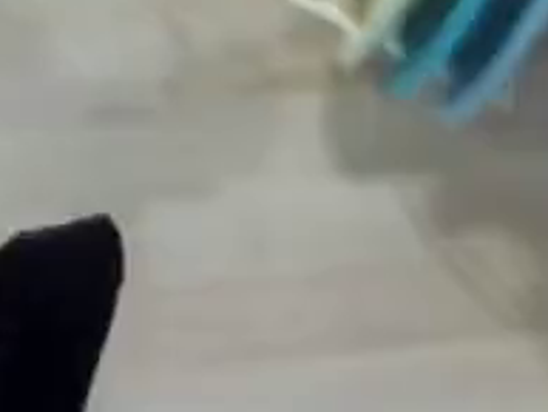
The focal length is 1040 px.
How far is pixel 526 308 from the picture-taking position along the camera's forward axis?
0.510 m

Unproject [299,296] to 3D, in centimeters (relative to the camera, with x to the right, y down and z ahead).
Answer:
(1.4, 4.6, 52.6)

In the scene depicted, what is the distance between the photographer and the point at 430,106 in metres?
0.505

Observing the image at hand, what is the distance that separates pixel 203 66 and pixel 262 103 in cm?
3.5

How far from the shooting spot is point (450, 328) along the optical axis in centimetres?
51.7

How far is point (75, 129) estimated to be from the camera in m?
0.533

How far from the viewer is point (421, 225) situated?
51.3 centimetres

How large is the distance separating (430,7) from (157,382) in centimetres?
24.8

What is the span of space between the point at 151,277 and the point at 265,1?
5.94 inches

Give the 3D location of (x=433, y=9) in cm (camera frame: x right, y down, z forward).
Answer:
(6.3, -7.7, 40.3)

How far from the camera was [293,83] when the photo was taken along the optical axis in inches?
20.23

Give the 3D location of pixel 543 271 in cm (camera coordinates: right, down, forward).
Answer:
(13.3, 3.2, 50.7)

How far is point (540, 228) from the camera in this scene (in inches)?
19.85

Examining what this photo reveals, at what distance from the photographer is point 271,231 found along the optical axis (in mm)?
524

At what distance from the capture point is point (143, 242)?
53.5 cm

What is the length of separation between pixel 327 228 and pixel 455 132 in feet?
0.262

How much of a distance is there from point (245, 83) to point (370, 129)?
0.066 metres

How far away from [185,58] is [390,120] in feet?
0.350
